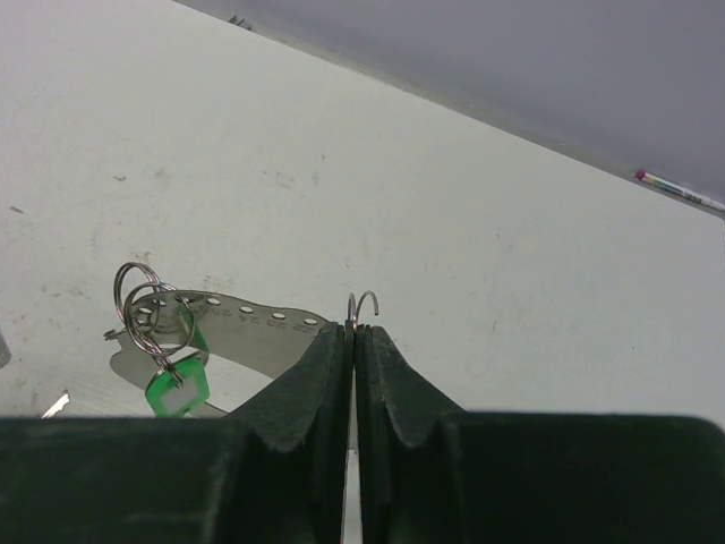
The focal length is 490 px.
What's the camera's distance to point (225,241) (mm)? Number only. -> 467
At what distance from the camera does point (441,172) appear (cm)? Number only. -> 56.8
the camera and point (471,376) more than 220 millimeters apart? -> yep
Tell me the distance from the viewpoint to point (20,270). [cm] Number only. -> 41.6
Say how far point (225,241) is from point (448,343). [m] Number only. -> 0.230
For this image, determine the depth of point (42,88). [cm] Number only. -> 52.1
